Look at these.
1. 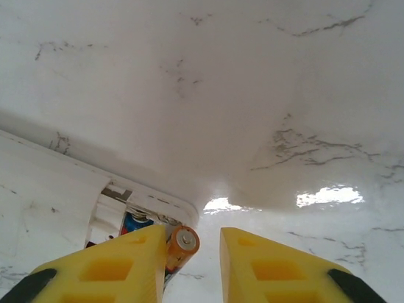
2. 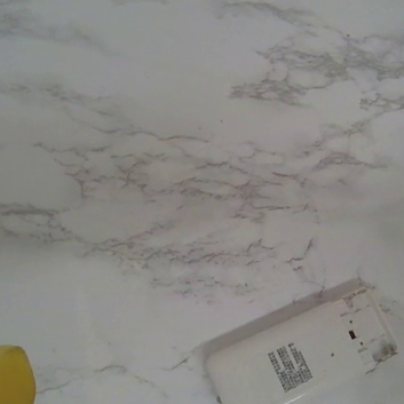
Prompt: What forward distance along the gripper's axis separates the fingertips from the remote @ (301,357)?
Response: Close to 141 millimeters.

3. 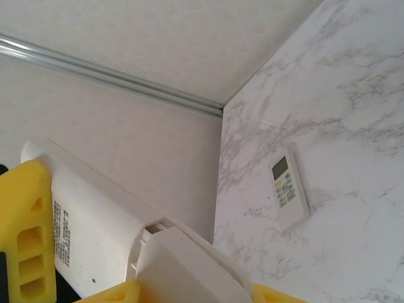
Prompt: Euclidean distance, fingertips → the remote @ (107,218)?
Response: Approximately 38 millimeters.

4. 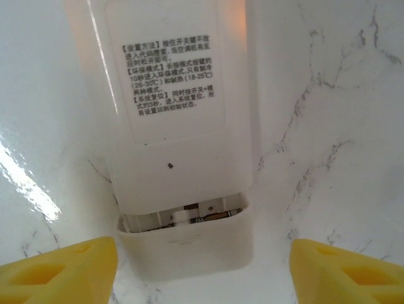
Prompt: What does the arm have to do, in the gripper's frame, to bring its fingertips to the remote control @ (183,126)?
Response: 7 millimeters to the left, 45 millimeters up and 9 millimeters forward from the fingertips.

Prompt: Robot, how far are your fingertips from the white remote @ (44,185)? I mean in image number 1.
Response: approx 56 millimeters

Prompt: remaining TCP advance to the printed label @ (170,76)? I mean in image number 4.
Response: Close to 9 millimeters.

